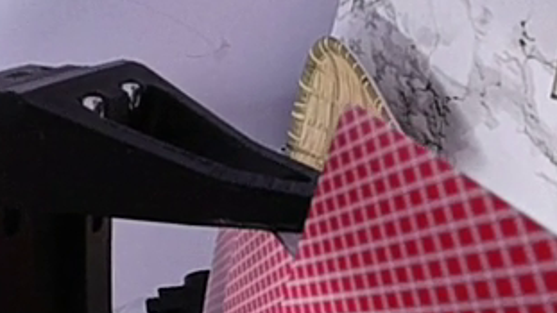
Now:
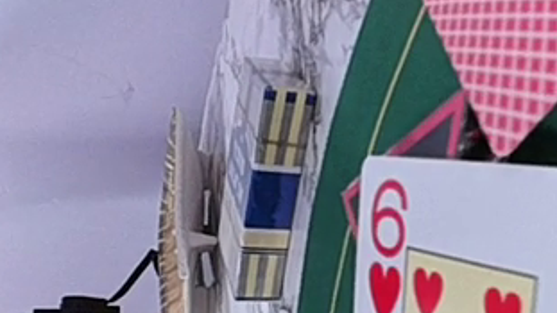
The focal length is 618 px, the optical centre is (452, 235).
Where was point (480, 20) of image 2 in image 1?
out of view
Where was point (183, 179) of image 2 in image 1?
[381, 96]
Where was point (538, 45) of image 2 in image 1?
out of view
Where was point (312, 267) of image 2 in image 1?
out of view
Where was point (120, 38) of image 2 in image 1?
out of view
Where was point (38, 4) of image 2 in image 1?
out of view
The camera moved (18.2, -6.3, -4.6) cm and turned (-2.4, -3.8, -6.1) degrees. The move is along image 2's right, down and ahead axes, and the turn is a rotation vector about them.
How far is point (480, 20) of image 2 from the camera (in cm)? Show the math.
Match in image 1: out of view, so can't triangulate
Depth ≈ 10.1 cm
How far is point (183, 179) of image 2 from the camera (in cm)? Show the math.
Match in image 1: (381, 96)
Lens distortion: too large to triangulate
Depth ≈ 40.9 cm
